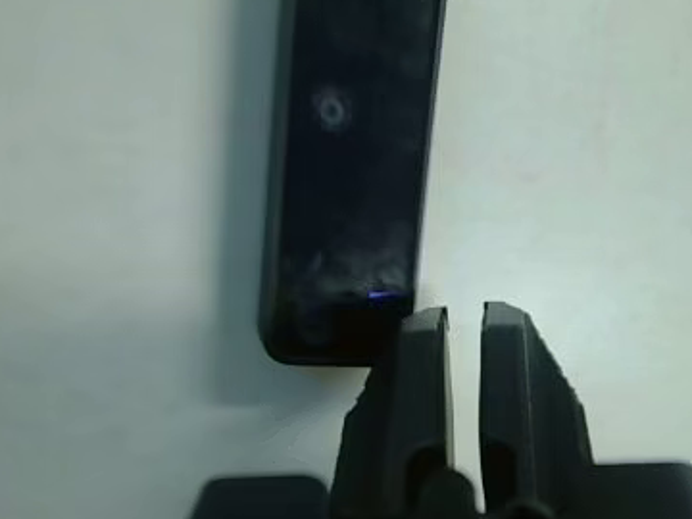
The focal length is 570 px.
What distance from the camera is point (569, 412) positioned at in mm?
75

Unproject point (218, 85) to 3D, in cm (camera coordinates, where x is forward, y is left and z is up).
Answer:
(11.7, 2.2, 3.1)

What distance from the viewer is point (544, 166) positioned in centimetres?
13.5

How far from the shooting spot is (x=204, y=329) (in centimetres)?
11.7

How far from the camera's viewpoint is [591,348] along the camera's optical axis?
14.0 cm

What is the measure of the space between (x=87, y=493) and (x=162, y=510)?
1.3 centimetres

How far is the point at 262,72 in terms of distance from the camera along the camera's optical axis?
0.390ft

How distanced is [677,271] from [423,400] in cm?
10.6

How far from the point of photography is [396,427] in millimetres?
77

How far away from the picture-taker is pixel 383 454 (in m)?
0.072

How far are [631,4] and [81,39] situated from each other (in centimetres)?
12.0

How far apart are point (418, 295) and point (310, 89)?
4.7 cm

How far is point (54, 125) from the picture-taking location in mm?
112

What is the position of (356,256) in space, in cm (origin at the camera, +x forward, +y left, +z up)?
(11.2, -0.2, 0.0)

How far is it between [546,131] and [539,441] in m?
0.088

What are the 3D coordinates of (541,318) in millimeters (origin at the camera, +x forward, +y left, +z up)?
(136, -48, -14)

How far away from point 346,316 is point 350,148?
31 mm

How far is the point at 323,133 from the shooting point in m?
0.110

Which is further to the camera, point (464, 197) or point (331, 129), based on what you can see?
point (464, 197)
